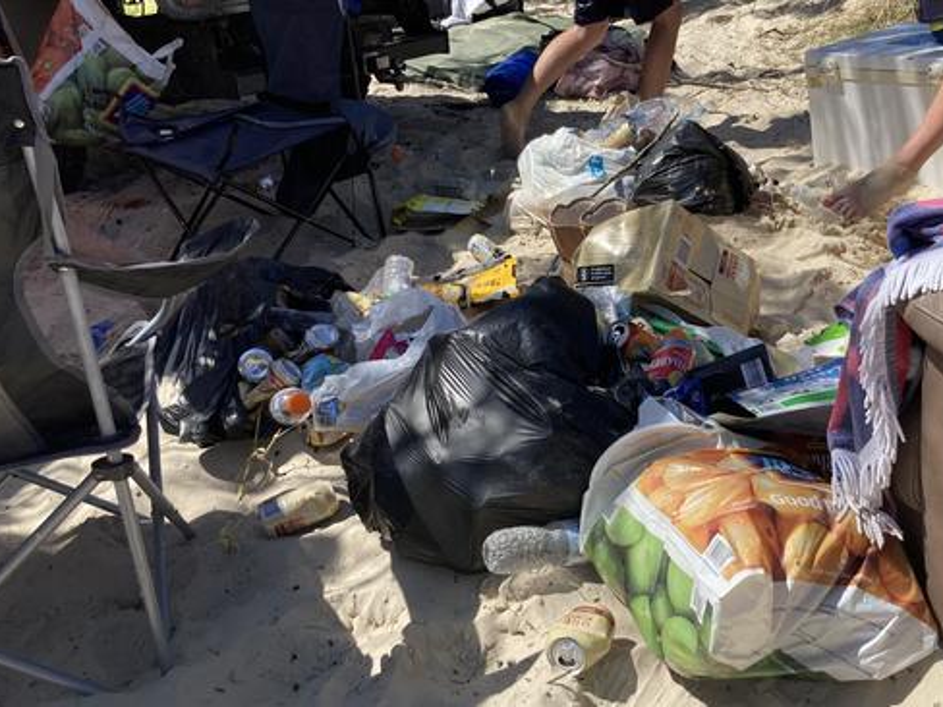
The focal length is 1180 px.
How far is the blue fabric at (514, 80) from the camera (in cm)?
624.2
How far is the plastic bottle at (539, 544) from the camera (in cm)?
233.6
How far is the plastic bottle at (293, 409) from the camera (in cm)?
308.4
